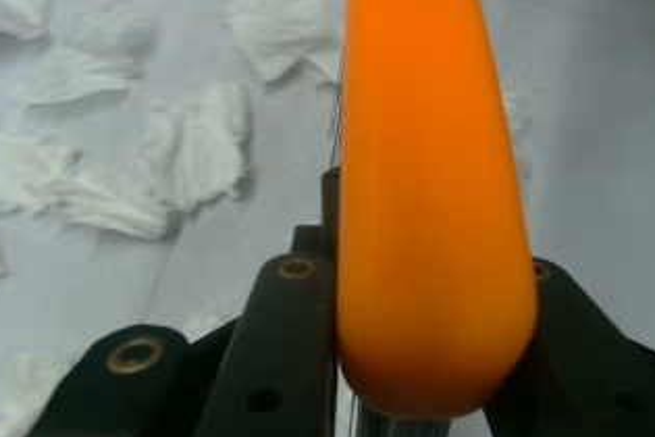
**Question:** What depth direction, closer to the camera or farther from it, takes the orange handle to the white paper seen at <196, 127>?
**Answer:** farther

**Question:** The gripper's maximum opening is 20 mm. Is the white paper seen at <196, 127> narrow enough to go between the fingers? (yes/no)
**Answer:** No.

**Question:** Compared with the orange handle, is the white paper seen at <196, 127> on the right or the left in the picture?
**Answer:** left

